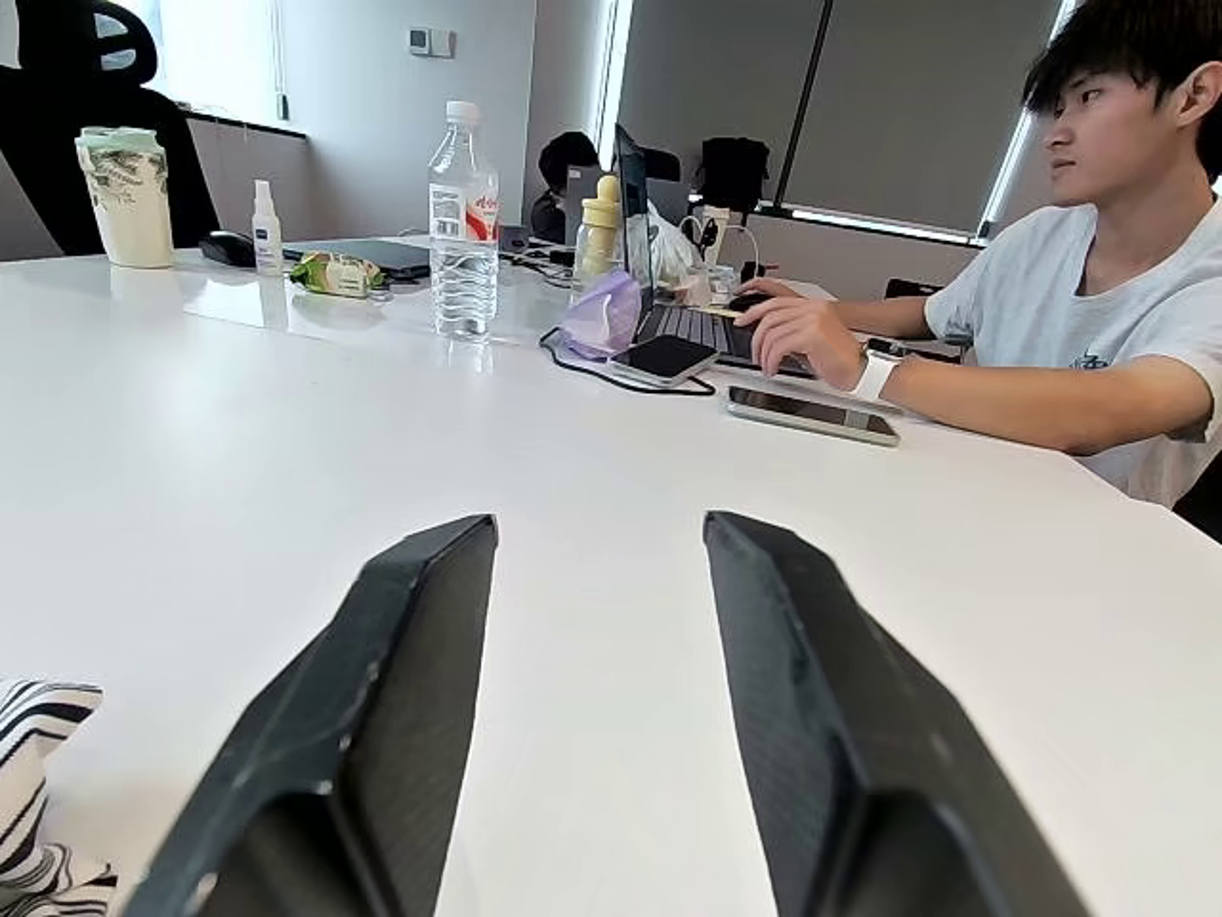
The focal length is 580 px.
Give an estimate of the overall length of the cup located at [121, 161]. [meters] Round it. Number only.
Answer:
0.16
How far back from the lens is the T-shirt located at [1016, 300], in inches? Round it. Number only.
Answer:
34
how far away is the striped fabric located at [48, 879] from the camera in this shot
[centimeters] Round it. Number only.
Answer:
13
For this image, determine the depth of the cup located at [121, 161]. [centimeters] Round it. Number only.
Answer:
67
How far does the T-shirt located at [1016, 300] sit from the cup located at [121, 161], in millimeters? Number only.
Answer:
1197
